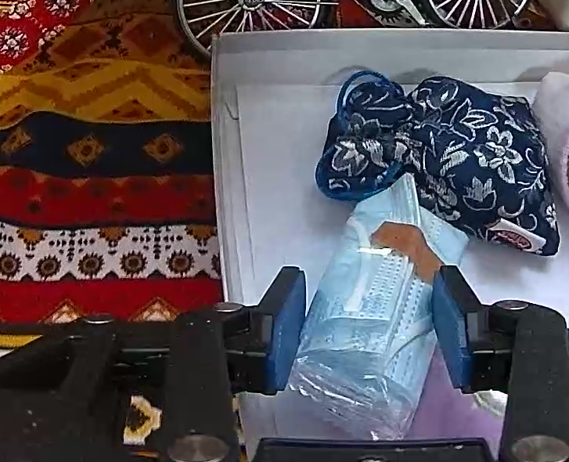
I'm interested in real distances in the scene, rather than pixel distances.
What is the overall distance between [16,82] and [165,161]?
0.269 feet

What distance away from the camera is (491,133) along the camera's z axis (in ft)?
0.678

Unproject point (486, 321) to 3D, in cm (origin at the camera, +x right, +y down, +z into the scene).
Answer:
(3.8, 1.8, 10.7)

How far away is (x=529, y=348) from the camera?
0.087 meters

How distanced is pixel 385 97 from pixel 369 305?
9.5cm

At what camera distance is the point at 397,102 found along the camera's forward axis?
0.211 metres

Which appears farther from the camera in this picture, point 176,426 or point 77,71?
point 77,71

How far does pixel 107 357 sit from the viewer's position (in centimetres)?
8.9

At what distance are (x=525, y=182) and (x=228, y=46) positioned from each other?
0.123 metres

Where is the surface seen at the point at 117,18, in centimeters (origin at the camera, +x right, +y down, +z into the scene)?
(-7.7, -9.2, 24.3)

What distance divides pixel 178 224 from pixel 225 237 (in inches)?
1.51

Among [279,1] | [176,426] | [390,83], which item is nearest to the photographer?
[176,426]

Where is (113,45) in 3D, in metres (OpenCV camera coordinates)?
(-0.076, -0.077, 0.238)

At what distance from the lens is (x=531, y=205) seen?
0.203 metres

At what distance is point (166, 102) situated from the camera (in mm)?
237

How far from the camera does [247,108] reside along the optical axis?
0.723 ft

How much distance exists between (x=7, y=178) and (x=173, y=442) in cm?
17.3

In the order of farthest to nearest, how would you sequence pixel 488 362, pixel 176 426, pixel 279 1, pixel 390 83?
pixel 279 1, pixel 390 83, pixel 488 362, pixel 176 426

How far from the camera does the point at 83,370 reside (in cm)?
8.5

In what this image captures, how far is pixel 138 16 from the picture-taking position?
242 millimetres

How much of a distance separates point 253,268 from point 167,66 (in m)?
0.102

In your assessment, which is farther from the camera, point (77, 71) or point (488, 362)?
point (77, 71)
